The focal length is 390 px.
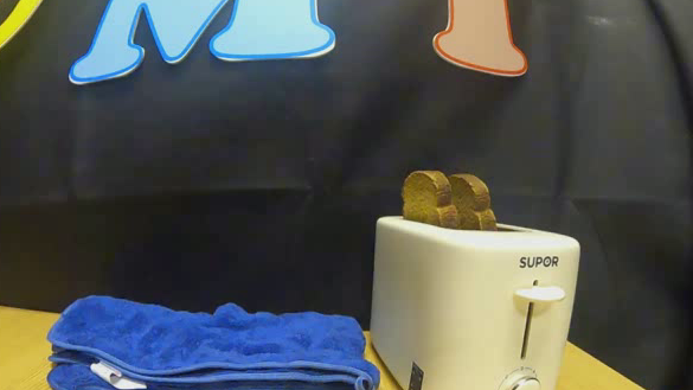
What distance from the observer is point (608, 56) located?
0.474m

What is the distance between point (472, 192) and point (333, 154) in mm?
175

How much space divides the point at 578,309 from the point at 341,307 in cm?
35.4

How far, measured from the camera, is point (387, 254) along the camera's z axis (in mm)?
360

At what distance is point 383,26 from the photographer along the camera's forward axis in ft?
1.477

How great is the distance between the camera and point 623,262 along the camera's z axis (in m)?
0.439

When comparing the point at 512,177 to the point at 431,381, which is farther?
the point at 512,177

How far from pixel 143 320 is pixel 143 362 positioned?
7.9 cm

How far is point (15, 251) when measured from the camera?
1.255ft

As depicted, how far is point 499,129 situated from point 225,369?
0.458 metres

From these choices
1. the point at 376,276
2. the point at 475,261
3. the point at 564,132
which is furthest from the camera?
the point at 564,132

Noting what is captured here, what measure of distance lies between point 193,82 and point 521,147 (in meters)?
0.430

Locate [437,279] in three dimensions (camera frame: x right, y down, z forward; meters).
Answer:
(0.063, 0.064, 0.249)

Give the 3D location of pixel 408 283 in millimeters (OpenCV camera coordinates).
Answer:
(51, 81, 300)

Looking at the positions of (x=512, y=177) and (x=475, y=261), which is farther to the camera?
(x=512, y=177)

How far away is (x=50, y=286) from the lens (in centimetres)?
39.0

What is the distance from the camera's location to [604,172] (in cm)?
46.7

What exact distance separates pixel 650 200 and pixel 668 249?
0.081m

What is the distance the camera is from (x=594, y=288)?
459 mm

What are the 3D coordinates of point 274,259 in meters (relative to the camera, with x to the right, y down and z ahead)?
(-0.084, 0.082, 0.429)

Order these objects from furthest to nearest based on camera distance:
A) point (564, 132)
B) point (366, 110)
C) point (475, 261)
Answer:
point (564, 132) → point (366, 110) → point (475, 261)

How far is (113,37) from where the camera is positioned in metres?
0.393

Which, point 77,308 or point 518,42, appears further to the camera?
point 518,42
